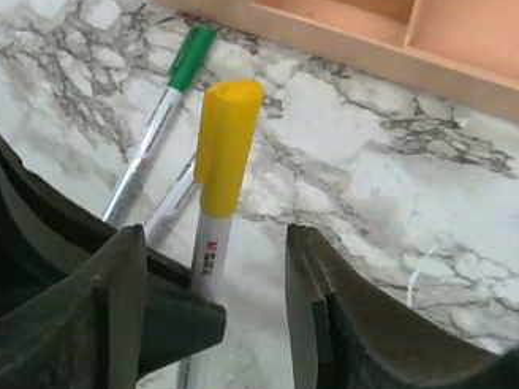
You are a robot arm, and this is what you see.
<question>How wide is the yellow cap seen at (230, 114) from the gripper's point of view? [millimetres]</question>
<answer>Around 13 millimetres across.</answer>
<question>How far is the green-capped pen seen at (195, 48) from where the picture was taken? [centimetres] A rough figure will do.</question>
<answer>Depth: 36 centimetres.</answer>
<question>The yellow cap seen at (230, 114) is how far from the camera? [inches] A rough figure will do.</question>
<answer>About 6 inches.</answer>
